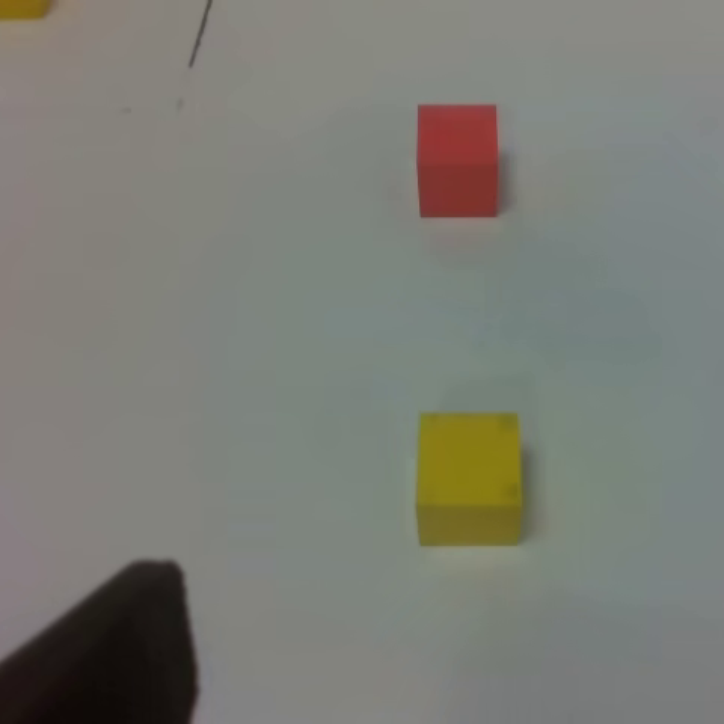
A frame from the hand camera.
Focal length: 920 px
**Question:** Scrolling through this picture from its upper end, which of the red cube at column 457, row 157 or the yellow cube at column 466, row 477 do you come across first?
**Answer:** the red cube

**Question:** If a loop walks image rows from top to bottom, which of the red cube at column 457, row 157 or the yellow cube at column 466, row 477 does it hit first?
**Answer:** the red cube

